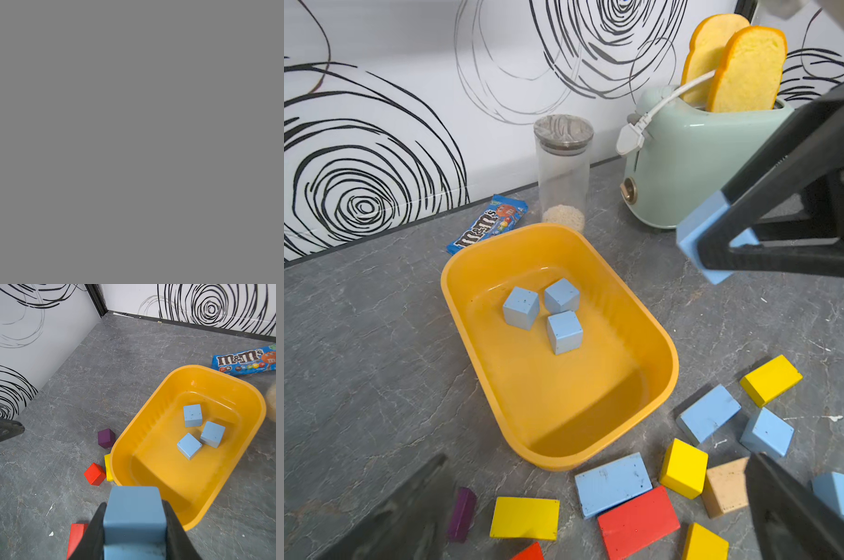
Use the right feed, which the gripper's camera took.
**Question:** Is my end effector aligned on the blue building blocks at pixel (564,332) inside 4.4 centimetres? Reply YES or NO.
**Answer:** NO

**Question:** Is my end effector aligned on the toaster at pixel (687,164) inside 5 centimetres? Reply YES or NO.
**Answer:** NO

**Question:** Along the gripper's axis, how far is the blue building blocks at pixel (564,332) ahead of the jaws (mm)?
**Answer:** around 208 millimetres

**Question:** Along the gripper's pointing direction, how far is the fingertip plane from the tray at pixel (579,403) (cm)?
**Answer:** around 16.6 centimetres

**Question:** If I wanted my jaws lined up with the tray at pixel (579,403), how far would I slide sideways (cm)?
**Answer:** left by 1.9 centimetres

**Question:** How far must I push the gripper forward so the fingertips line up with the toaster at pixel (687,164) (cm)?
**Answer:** around 37.1 centimetres

